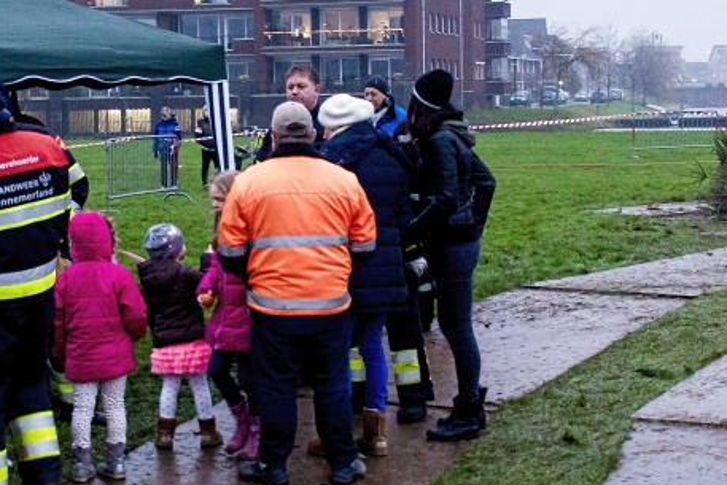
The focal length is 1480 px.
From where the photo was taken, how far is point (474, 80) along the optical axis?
2980 inches

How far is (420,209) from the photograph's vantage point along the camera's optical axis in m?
7.48

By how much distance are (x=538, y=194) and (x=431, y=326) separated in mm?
13122

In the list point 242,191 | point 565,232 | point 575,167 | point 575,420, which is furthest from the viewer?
point 575,167

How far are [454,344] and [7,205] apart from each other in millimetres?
2470

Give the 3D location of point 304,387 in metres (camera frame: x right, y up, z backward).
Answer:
(-0.35, -0.86, -8.80)

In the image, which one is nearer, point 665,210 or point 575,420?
point 575,420

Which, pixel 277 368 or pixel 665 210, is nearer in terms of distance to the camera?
pixel 277 368

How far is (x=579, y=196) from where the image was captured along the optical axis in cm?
2297

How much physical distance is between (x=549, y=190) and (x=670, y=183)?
236cm

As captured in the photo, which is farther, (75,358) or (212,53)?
(212,53)

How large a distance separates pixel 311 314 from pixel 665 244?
978 centimetres

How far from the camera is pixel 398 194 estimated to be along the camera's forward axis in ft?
23.9

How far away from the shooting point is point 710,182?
1979cm

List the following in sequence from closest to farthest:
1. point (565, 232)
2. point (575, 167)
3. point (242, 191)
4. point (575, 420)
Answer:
point (242, 191)
point (575, 420)
point (565, 232)
point (575, 167)

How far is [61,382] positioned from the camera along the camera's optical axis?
311 inches

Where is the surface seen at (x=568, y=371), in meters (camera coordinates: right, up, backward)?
(1.22, -0.77, -9.04)

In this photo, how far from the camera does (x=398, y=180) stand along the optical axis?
727 centimetres

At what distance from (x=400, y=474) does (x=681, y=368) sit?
2.81 m

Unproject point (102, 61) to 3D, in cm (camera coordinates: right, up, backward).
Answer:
(-179, 124, -1000)

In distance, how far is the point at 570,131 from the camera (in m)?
56.1

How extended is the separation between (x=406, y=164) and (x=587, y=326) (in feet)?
11.9

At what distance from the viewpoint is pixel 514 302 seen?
38.8 ft
